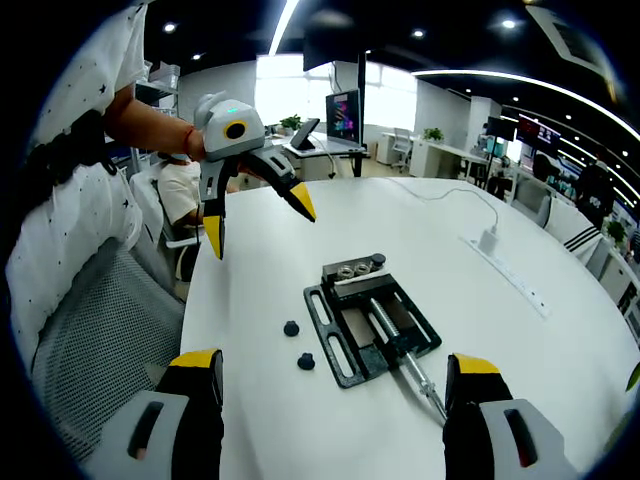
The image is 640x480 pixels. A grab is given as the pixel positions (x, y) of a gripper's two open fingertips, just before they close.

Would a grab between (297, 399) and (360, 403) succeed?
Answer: No

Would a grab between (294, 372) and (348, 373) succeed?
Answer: No

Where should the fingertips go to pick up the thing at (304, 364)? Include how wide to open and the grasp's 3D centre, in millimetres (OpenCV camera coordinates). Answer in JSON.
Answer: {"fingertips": [[288, 364], [323, 360]], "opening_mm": 39, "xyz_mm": [-25, 118, 206]}

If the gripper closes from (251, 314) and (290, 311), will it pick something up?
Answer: No

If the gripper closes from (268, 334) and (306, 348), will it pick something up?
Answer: No

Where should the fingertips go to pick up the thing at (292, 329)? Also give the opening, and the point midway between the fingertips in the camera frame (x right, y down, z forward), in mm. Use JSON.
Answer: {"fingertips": [[291, 342], [293, 318]], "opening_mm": 36, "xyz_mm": [-44, 92, 241]}

